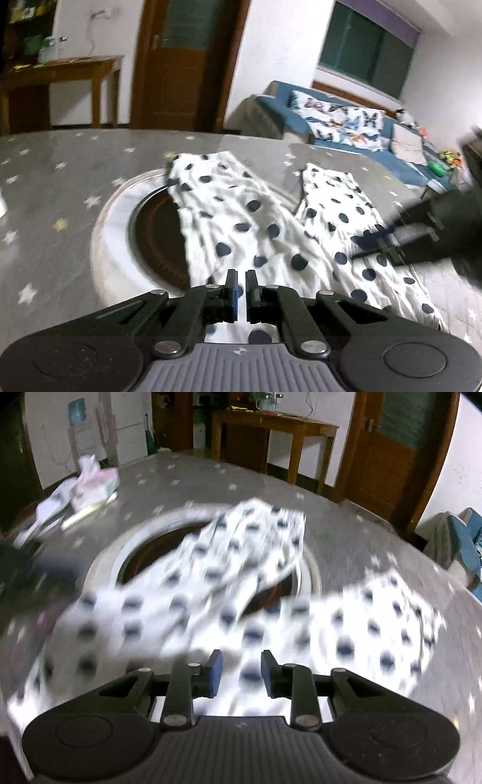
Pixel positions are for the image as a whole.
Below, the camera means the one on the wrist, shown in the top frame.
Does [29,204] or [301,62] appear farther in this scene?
[301,62]

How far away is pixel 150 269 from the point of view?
237 millimetres

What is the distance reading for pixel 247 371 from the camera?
0.050 meters

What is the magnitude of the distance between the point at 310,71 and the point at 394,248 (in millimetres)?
2388

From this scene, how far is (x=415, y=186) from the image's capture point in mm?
2138

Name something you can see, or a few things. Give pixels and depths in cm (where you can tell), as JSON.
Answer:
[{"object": "blue sofa", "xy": [384, 159]}, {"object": "wooden door", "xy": [185, 51], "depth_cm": 199.5}, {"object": "table", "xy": [54, 187], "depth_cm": 30.2}]

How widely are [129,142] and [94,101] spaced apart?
103.2cm

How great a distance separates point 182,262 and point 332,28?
337.8 centimetres

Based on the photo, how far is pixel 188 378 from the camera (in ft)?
0.154

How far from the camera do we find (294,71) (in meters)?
2.130

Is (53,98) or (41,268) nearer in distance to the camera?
(41,268)

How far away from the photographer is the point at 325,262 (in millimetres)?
272

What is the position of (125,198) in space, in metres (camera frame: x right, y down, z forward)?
(-0.159, 0.001, 0.321)

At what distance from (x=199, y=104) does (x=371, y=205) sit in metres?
2.158

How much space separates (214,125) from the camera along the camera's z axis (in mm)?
2281

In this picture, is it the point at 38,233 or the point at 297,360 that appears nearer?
the point at 297,360

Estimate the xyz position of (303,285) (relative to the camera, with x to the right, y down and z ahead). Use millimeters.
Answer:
(65, 92, 243)

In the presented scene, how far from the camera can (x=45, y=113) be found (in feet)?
5.404
